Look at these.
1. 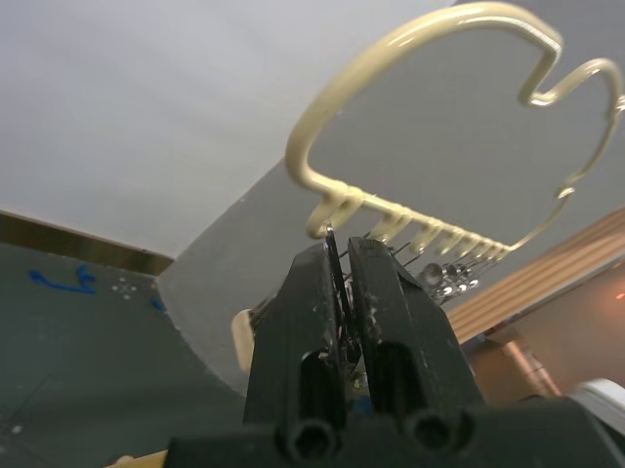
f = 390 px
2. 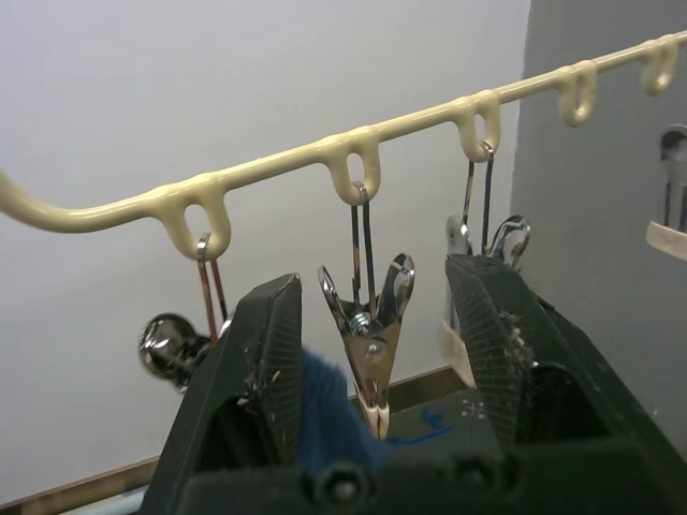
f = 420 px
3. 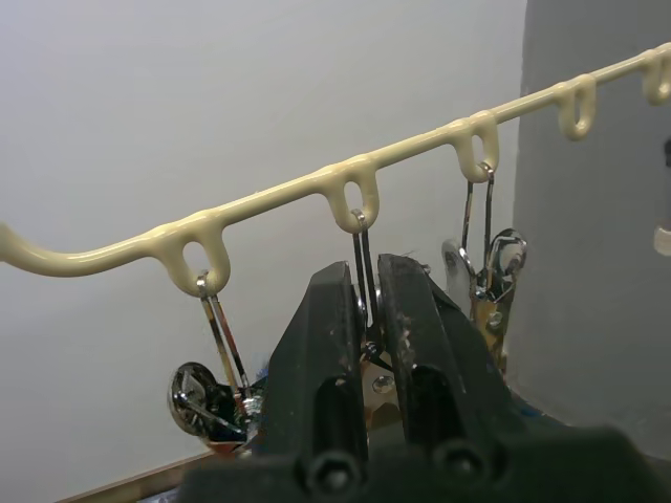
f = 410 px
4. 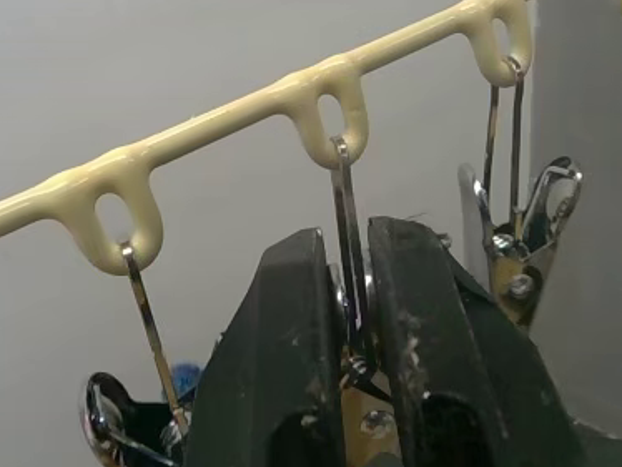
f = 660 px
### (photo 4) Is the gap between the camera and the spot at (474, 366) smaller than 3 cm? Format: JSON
{"answer": false}

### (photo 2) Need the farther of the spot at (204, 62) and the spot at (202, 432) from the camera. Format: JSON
{"answer": "spot at (204, 62)"}

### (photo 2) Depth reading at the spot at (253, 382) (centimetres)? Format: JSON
{"answer_cm": 6.7}

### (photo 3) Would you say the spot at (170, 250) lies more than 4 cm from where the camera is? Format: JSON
{"answer": true}

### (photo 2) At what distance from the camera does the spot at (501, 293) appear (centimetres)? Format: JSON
{"answer_cm": 7.8}

